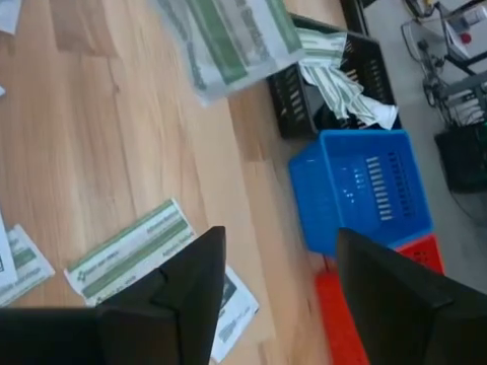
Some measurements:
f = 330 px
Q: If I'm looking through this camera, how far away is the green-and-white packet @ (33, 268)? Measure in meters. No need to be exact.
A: 0.18 m.
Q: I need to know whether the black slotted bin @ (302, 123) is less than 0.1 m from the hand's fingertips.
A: Nope.
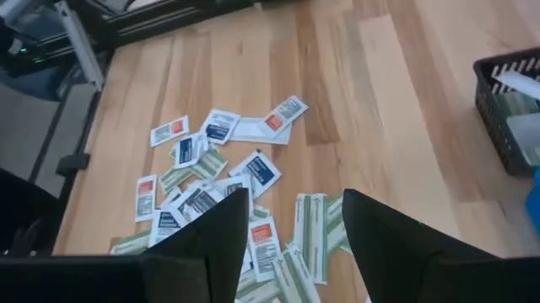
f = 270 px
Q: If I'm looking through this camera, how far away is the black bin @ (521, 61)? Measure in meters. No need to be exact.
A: 0.25 m.
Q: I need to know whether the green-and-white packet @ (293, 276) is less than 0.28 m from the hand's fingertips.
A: Yep.
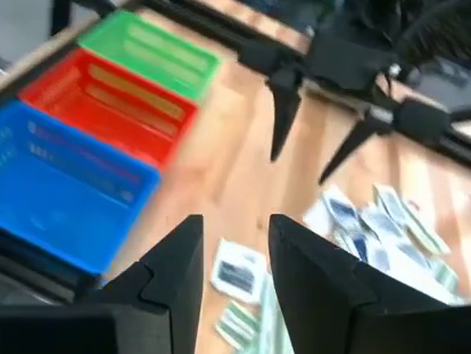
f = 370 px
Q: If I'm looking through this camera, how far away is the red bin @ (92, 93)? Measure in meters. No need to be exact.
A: 0.44 m.
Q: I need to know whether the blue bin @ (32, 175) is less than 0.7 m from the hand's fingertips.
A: Yep.
